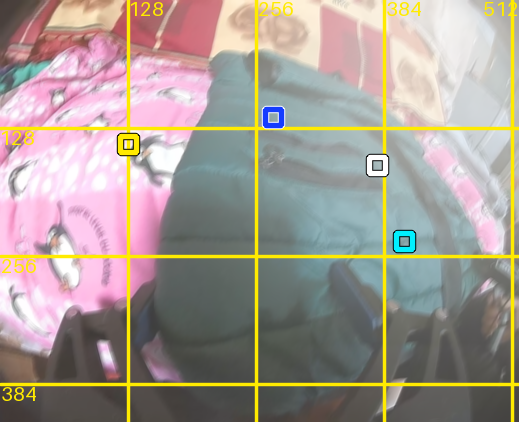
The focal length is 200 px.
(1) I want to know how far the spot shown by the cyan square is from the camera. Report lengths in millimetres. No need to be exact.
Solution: ~119 millimetres
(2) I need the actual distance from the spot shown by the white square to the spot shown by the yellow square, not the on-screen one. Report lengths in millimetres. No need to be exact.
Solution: ~218 millimetres
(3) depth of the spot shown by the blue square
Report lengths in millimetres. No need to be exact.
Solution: ~169 millimetres
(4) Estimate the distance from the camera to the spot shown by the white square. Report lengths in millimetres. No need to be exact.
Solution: ~160 millimetres
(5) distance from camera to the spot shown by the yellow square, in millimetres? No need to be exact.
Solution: ~130 millimetres
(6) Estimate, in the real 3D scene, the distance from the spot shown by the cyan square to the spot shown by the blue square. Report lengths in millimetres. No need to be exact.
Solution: ~153 millimetres
